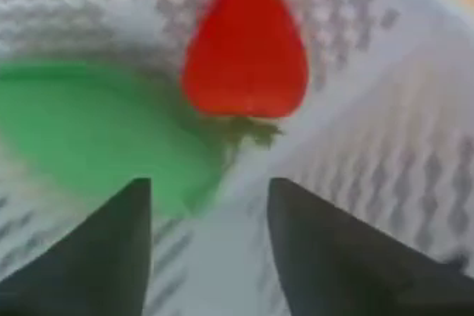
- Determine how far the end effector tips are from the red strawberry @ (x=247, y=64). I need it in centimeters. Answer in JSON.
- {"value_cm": 4.5}
